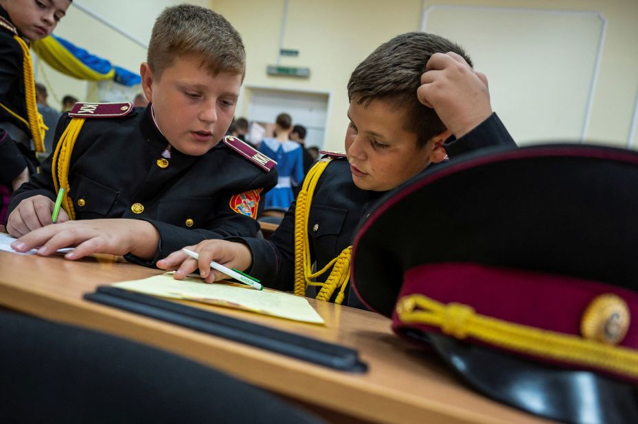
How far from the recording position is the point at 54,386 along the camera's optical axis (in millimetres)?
281

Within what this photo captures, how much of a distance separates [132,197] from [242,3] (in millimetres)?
6653

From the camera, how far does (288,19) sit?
6789mm

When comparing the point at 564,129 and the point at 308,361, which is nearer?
the point at 308,361

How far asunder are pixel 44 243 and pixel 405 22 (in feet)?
20.9

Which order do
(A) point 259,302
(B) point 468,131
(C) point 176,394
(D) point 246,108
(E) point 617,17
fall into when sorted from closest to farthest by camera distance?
(C) point 176,394, (A) point 259,302, (B) point 468,131, (E) point 617,17, (D) point 246,108

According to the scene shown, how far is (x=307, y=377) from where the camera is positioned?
1.09ft

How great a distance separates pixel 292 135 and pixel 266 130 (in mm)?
1292

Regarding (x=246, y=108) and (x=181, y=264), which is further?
(x=246, y=108)

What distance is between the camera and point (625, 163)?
38cm

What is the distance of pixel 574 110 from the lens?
19.1ft

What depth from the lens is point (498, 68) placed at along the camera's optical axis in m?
6.02

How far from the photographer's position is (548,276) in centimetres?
41

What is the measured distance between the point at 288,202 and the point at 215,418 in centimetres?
522

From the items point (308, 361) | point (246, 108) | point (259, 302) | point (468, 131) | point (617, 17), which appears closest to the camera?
point (308, 361)

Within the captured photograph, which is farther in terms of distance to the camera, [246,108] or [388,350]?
[246,108]

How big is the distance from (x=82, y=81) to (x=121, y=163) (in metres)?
4.91

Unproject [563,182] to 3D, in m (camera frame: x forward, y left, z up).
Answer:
(0.39, -0.20, 0.02)

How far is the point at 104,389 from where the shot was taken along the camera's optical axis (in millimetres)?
273

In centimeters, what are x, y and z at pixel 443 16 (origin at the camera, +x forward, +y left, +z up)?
(619, -162, 256)

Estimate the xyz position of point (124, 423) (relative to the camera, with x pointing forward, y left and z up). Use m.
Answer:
(0.27, 0.11, -0.12)

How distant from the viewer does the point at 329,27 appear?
6.62 m

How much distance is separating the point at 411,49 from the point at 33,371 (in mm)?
833
